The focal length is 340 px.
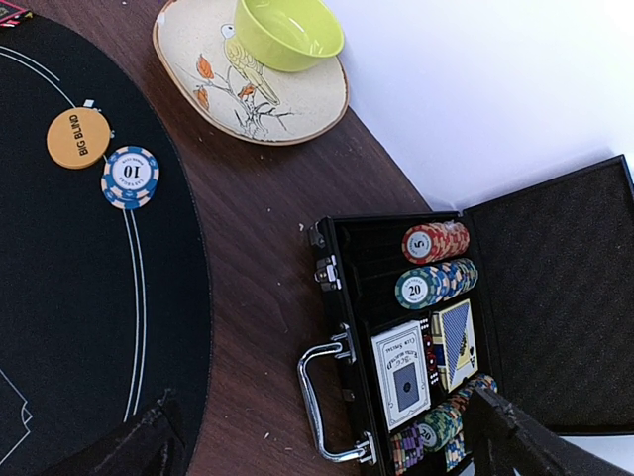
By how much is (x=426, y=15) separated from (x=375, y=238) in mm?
224

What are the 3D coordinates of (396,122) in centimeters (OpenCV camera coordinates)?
(8.5, -12.8, 36.1)

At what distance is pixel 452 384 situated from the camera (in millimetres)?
318

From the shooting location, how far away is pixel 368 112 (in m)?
0.370

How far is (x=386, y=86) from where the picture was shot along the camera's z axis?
13.30 inches

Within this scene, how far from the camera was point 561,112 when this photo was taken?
25.5cm

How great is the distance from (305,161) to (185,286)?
0.524 feet

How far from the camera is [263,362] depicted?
0.776ft

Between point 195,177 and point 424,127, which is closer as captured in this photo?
point 195,177

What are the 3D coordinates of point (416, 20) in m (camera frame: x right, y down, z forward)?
(0.091, -0.207, 0.270)

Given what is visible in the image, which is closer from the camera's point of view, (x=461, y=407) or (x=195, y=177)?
(x=195, y=177)

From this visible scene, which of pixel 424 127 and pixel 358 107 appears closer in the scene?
pixel 424 127

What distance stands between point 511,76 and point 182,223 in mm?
316

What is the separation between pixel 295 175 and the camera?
298mm

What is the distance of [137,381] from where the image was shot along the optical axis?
0.587ft

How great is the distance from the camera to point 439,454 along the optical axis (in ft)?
0.917

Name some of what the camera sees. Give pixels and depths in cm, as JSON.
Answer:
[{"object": "orange Big Blind disc", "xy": [78, 137], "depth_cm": 18.7}, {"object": "open black case", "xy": [342, 327], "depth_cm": 25.3}]

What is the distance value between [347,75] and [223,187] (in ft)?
0.664
